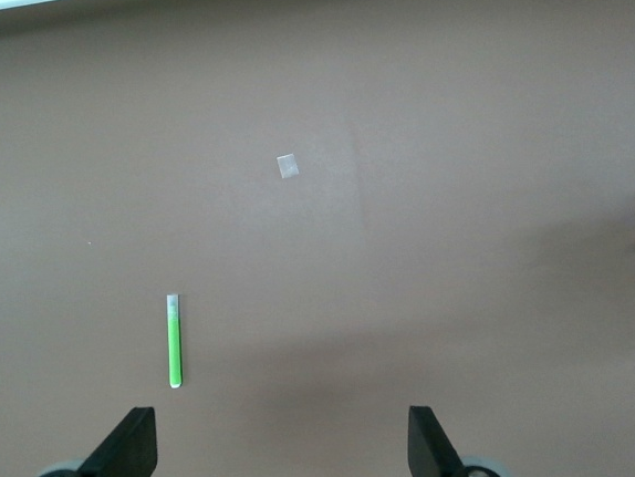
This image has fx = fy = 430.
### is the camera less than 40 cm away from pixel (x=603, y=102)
no

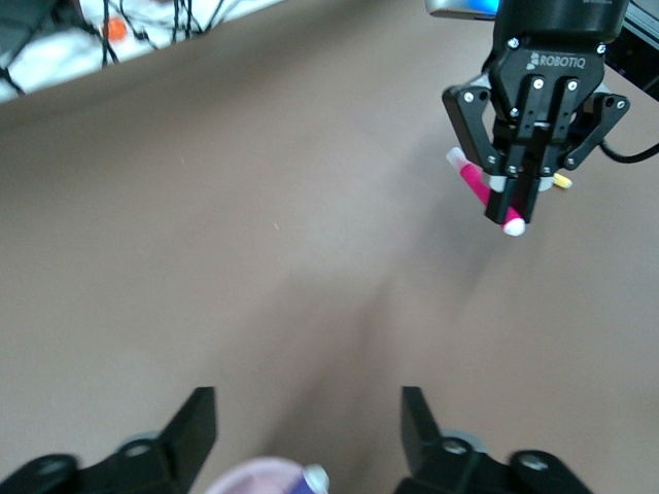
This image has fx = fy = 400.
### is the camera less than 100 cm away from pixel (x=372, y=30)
yes

